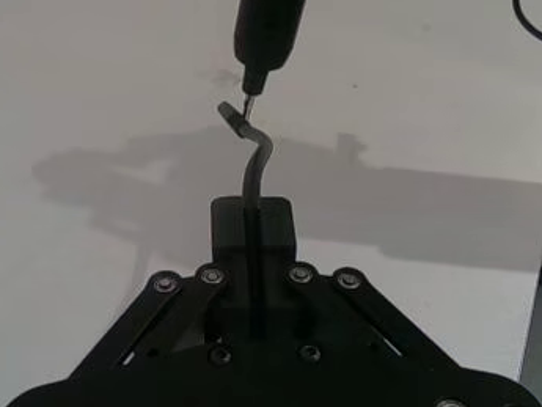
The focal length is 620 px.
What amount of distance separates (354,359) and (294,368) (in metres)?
0.011

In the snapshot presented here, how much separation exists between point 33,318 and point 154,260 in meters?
0.065

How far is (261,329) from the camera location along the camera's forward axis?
144 millimetres

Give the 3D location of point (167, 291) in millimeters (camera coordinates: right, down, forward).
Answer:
(-24, 20, 145)

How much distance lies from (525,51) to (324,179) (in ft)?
0.712

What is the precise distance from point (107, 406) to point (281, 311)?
2.05 inches

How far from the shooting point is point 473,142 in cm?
39.3

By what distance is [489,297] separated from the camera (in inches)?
12.40

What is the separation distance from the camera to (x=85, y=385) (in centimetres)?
10.7

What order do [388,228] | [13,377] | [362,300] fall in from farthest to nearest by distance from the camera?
[388,228]
[13,377]
[362,300]

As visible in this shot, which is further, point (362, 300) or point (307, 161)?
point (307, 161)

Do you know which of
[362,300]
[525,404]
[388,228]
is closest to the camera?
[525,404]

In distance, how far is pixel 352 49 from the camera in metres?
0.453

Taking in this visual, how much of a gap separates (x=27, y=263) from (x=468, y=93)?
0.995 ft

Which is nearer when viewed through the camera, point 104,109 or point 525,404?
point 525,404

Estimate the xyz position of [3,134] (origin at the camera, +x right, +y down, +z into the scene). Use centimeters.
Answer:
(-16.2, -4.2, 36.4)

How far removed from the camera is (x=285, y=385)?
0.358 feet

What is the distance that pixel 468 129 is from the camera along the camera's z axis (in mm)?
401

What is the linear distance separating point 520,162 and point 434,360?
0.286m

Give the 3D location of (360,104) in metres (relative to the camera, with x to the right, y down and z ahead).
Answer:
(0.059, -0.066, 0.411)

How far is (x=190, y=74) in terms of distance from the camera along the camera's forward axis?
422 mm

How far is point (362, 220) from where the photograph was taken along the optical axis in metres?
0.343

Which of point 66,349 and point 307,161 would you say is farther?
point 307,161
